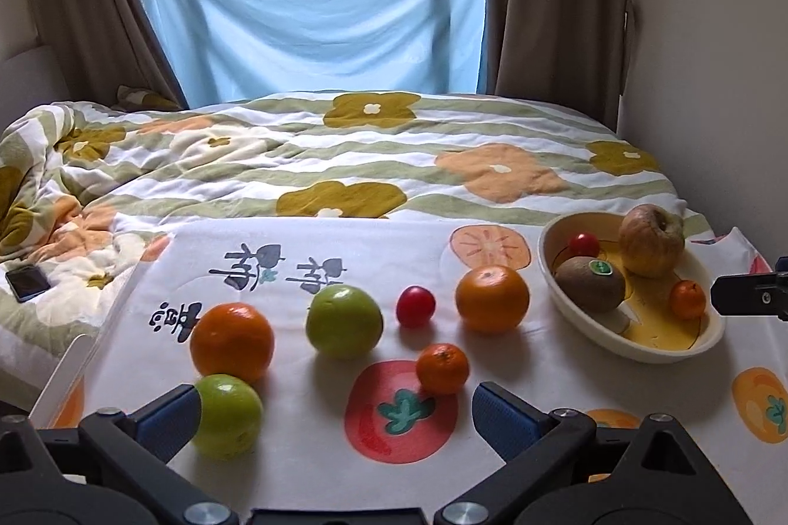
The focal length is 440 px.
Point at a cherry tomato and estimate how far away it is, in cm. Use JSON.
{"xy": [415, 305], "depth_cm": 33.4}
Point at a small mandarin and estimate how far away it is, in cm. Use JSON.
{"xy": [442, 367], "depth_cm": 28.0}
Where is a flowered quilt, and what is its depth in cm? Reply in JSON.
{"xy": [343, 158], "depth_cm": 98.5}
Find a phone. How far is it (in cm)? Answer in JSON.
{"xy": [27, 282], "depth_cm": 73.3}
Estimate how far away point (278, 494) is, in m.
0.24
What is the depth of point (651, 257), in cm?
32.4
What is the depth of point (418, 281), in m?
0.39
